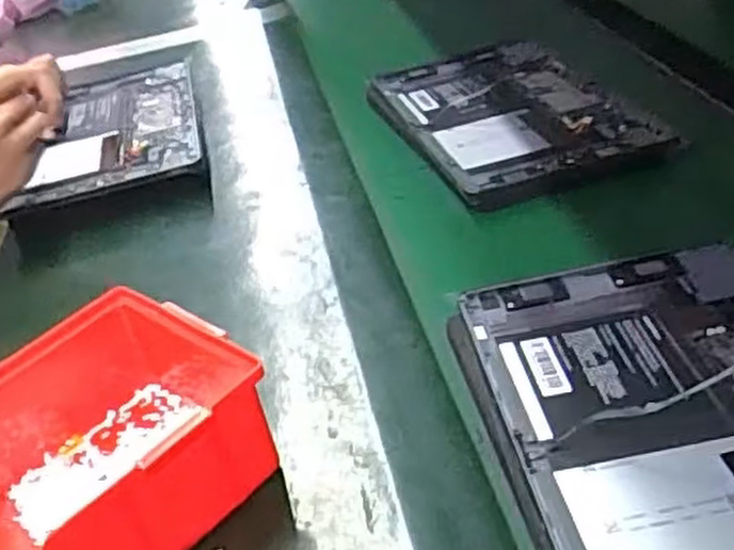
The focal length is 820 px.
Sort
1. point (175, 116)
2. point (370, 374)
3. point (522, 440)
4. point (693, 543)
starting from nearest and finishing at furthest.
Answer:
point (693, 543) → point (522, 440) → point (370, 374) → point (175, 116)

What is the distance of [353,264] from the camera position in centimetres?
53.3

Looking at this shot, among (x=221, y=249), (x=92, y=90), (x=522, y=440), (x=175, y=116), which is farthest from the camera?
(x=92, y=90)

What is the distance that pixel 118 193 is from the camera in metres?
0.632

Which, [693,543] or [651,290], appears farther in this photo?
[651,290]

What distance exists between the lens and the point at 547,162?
601 millimetres

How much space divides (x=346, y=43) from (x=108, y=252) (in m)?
0.555

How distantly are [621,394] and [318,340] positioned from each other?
0.171m

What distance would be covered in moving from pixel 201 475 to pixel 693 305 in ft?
0.903

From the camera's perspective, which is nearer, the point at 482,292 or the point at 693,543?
the point at 693,543

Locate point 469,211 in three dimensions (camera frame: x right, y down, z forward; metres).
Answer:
(0.073, -0.045, 0.579)

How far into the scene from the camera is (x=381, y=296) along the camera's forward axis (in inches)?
19.81

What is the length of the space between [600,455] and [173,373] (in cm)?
23.3

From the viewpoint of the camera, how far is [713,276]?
0.461 m

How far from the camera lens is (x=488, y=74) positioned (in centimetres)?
75.4

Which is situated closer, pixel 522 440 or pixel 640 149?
pixel 522 440

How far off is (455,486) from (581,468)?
5.7cm

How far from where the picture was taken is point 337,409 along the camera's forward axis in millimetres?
428

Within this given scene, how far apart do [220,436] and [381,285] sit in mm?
185

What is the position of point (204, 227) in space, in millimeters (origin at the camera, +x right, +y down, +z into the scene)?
(-122, -36, 613)

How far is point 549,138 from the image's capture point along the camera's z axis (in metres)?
0.632

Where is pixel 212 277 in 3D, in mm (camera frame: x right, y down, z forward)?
(-105, 2, 554)

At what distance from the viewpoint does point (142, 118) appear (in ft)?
2.401
